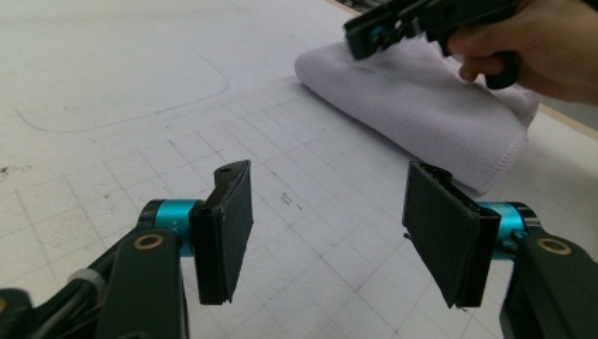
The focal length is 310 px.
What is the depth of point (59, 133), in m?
0.181
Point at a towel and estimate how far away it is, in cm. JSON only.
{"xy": [425, 106], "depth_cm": 23.3}
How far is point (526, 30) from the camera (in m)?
0.217
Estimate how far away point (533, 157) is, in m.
0.295
